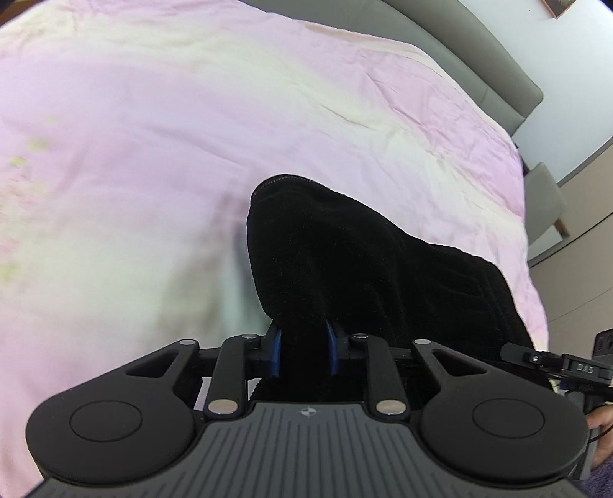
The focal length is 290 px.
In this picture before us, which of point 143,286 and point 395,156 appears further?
point 395,156

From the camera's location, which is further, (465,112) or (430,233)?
(465,112)

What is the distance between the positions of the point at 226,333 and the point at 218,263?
0.202 feet

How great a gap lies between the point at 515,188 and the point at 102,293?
1.166m

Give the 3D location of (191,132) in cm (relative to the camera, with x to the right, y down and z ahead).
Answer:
(-13.8, -14.2, 29.3)

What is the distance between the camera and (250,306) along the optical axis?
0.764 ft

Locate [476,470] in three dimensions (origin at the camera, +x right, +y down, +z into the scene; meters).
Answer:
(0.032, 0.042, 0.036)

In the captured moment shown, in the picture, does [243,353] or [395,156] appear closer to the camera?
[243,353]

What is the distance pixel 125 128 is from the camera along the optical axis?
0.248m

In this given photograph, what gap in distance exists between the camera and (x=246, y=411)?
0.060 metres

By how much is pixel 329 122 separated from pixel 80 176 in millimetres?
381

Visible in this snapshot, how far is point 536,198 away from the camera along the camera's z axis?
1.013m

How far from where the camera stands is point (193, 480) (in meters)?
0.036

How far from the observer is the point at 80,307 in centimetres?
15.7

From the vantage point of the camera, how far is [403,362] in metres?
0.090

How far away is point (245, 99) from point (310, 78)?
199mm

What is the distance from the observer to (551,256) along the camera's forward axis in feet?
4.549
